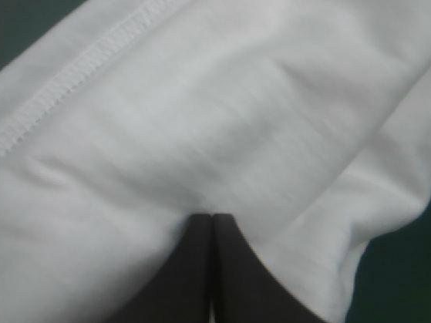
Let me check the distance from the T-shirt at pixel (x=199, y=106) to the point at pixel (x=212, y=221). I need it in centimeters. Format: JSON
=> {"answer_cm": 3.5}
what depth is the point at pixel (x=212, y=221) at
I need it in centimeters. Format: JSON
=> {"answer_cm": 11.2}
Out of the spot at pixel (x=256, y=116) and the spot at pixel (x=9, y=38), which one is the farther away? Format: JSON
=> {"answer": "spot at pixel (x=256, y=116)"}
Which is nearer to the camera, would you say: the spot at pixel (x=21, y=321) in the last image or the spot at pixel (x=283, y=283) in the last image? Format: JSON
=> {"answer": "spot at pixel (x=21, y=321) in the last image"}
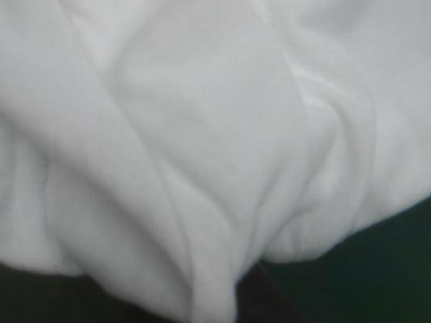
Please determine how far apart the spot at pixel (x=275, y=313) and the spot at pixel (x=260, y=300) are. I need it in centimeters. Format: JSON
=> {"answer_cm": 0.5}
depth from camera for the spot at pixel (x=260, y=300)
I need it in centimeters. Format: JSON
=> {"answer_cm": 7.8}
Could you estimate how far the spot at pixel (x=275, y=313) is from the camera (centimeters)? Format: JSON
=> {"answer_cm": 7.4}
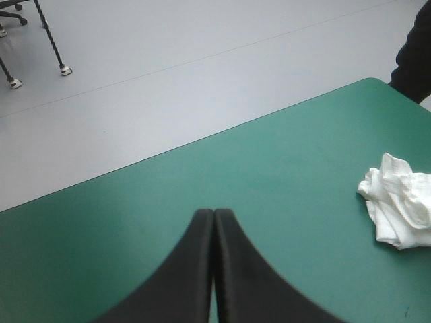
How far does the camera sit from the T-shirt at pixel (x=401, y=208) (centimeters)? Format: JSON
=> {"answer_cm": 60.7}
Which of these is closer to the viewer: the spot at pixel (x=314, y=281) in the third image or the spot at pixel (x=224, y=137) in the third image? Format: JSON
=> {"answer": "spot at pixel (x=314, y=281) in the third image"}
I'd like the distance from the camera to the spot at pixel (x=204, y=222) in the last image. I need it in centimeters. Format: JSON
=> {"answer_cm": 10.3}
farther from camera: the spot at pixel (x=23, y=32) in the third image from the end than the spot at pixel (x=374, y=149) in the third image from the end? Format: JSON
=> {"answer": false}
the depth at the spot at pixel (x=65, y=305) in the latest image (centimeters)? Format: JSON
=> {"answer_cm": 55.0}
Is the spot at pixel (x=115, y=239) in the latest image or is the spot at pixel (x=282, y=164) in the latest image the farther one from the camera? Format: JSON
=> {"answer": "spot at pixel (x=282, y=164) in the latest image"}
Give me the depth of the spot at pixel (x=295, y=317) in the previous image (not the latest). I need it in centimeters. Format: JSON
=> {"answer_cm": 7.3}
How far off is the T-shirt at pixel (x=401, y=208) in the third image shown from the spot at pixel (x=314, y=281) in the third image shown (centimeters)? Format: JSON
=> {"answer_cm": 20.9}
